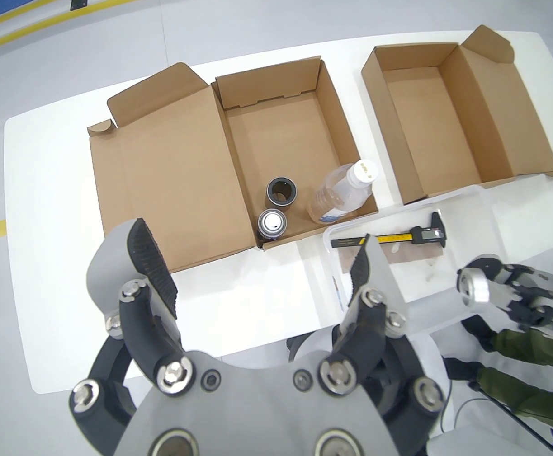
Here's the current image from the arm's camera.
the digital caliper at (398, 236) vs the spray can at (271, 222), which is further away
The digital caliper.
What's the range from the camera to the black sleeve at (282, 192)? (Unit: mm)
390 mm.
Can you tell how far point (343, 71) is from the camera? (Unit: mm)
482 mm.
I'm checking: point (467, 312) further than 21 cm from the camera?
Yes.
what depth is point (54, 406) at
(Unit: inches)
38 in.
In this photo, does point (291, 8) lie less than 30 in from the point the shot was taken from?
No.
